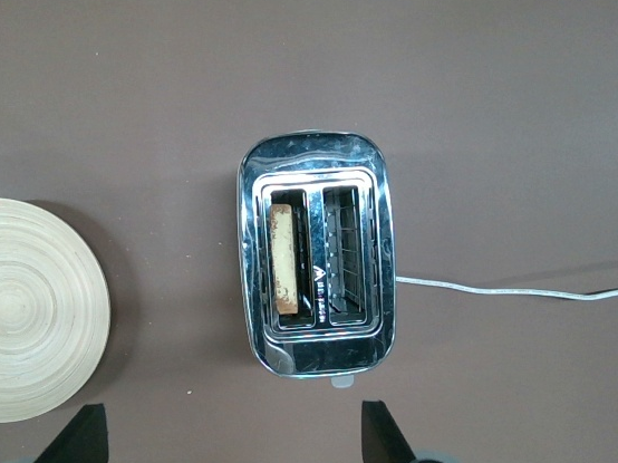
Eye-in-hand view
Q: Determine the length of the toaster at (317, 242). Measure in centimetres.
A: about 24.3 cm
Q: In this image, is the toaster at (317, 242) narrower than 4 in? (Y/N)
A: N
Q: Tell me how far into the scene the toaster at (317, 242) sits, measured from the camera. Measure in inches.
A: about 16.8 in
